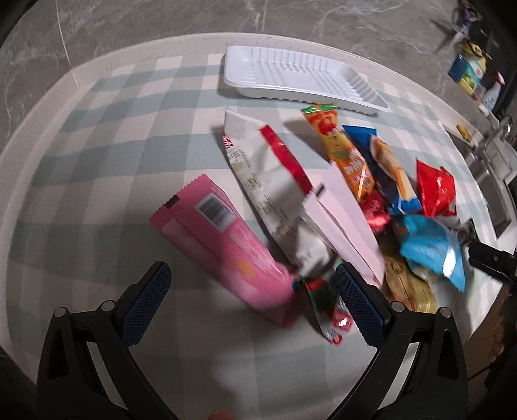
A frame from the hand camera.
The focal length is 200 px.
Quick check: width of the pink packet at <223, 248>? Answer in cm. 3.7
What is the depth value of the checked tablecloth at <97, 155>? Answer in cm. 18.3
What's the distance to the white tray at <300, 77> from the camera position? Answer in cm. 30.5
